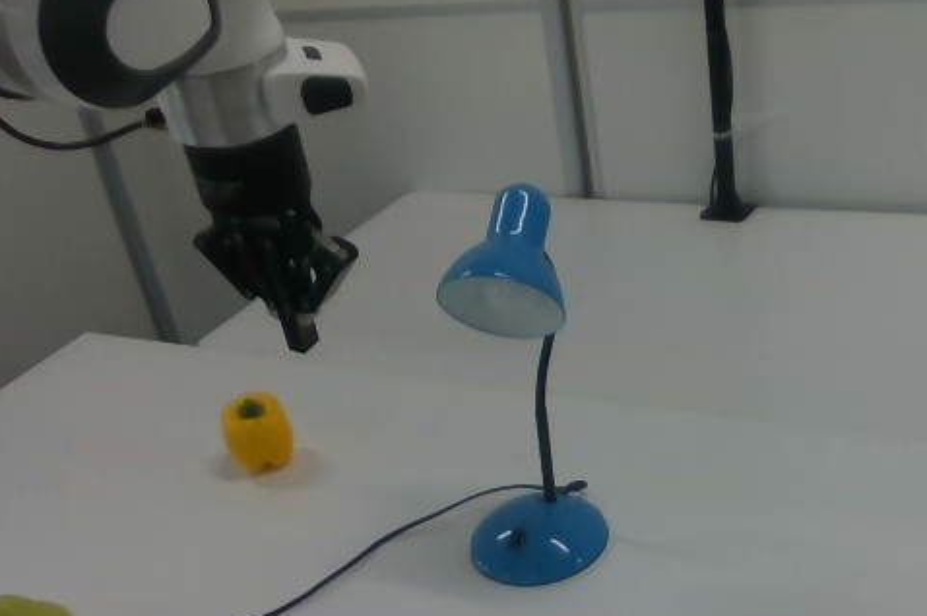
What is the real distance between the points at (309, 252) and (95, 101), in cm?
20.7
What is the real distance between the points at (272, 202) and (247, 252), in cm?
6.1
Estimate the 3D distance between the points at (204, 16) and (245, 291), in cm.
23.9
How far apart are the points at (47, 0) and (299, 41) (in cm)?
20.1
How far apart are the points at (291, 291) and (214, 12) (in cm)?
21.6
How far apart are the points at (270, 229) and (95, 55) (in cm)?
20.4
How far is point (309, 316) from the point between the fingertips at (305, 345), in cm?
3.0
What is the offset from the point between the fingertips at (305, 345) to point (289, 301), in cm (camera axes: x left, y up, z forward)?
0.1, 2.8, -4.4
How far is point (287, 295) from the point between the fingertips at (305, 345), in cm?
5.7
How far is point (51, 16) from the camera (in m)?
0.603
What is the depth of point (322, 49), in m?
0.775
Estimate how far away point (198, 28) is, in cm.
66.0
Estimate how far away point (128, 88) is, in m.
0.643
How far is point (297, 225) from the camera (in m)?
0.799
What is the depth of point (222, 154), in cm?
76.3
